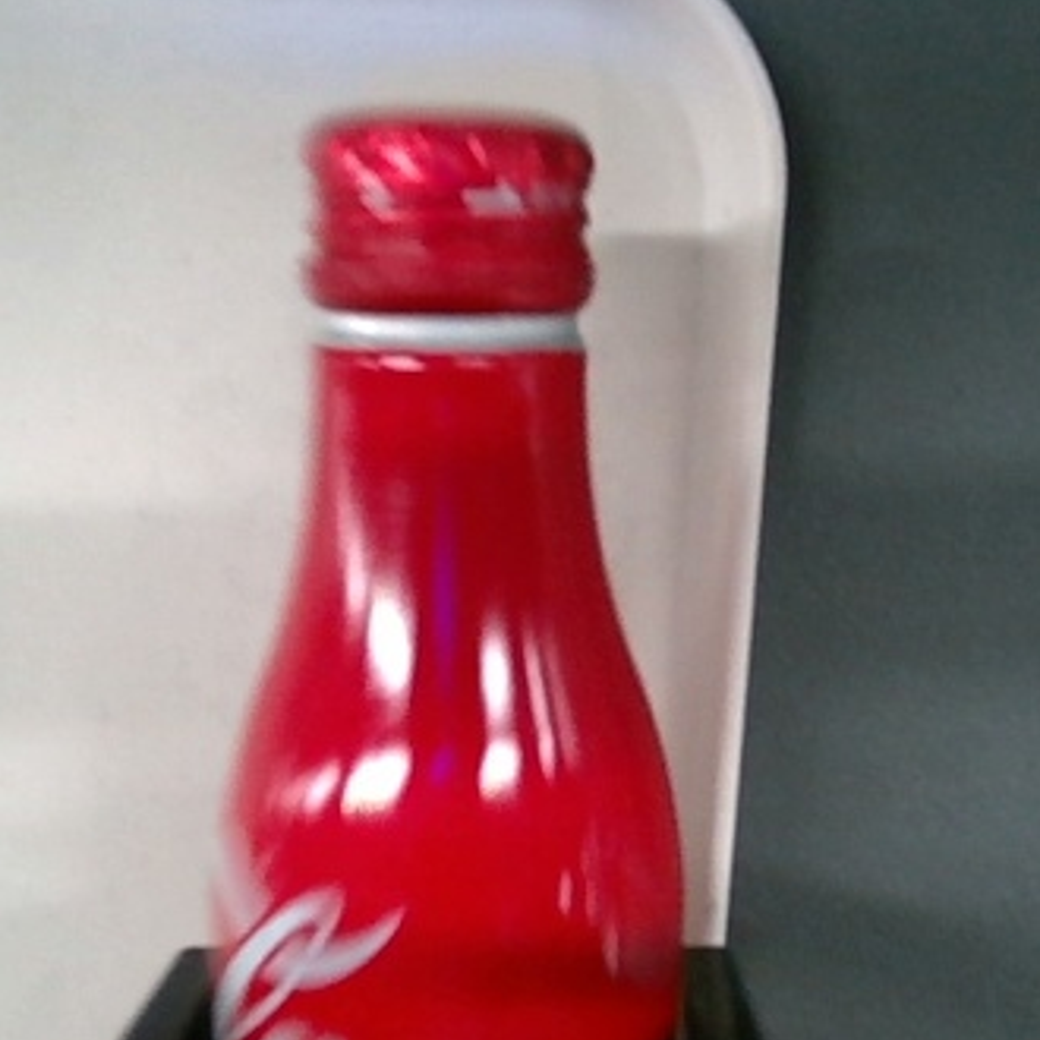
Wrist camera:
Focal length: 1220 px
Operator: How much distance separates the camera from the bottle near (449, 899), in centimetres? Return JSON.
Robot: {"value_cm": 10.3}
Operator: Could you tell me the width of the cap near (449, 209), in centimetres? Return JSON.
Robot: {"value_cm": 1.6}
Operator: Give the true size of the cap near (449, 209) along its longest axis. (Unit: centimetres) Return JSON.
Robot: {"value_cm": 2.3}
Operator: Give the 3D distance separating the cap near (449, 209) and the bottle near (449, 899). (Unit: centimetres) Return JSON.
Robot: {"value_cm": 5.8}
